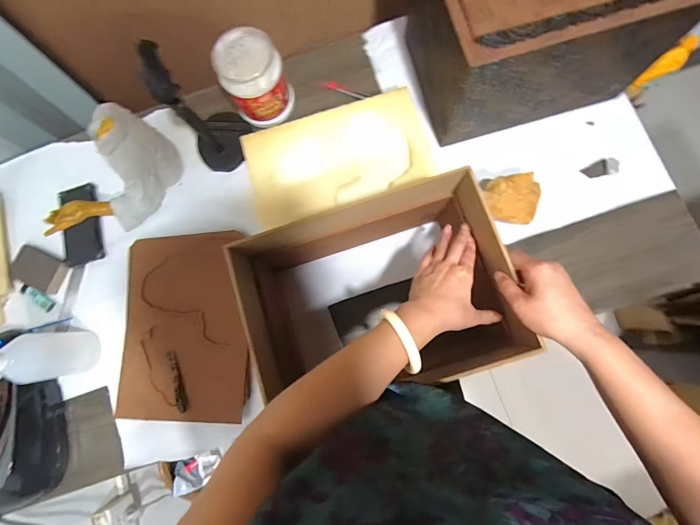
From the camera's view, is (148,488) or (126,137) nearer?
(126,137)

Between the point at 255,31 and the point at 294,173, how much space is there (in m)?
0.250

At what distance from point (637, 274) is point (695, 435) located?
449 millimetres

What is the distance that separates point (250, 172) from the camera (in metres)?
0.663

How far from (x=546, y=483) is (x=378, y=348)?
0.183 metres

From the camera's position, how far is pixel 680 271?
2.055 ft

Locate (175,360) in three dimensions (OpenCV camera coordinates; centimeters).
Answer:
(-32.5, 18.1, 64.5)

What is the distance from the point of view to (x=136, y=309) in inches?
26.20

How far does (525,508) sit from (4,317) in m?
0.908

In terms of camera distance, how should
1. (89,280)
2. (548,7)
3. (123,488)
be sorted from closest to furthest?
(548,7), (89,280), (123,488)

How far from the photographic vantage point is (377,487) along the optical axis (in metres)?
0.218

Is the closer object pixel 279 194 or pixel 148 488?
pixel 279 194

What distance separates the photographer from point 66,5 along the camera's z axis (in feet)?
2.215

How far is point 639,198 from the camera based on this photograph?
0.630 meters

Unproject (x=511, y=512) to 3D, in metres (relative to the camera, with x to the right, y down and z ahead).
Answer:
(0.097, 0.150, 0.209)

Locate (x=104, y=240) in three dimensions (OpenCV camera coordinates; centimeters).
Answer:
(-49.4, -4.5, 69.8)

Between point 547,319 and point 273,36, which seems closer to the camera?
point 547,319

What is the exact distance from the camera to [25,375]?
548mm

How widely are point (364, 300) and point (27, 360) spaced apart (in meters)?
0.554

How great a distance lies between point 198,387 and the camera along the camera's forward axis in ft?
2.092

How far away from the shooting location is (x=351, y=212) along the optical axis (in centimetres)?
54.2

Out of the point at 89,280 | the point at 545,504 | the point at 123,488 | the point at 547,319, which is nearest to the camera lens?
the point at 545,504

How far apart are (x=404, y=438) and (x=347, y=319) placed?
1.214 feet
